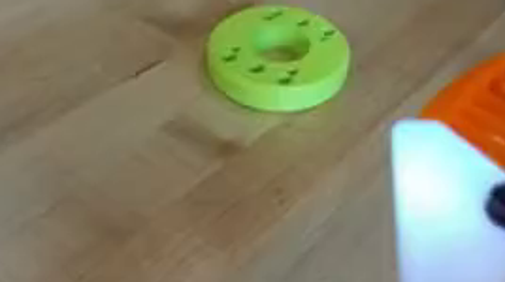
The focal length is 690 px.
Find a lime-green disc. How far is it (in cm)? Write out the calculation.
Pixel: (276, 46)
Edges: (206, 58), (349, 58)
Apparent size = 349 - 206 = 143 px
Real size ≈ 8.9 cm
Distance from the camera = focal length * real size / apparent size = 690 * 8.9 / 143 = 42.9 cm
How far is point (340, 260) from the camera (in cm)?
33.7
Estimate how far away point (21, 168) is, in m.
0.358
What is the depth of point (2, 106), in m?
0.392
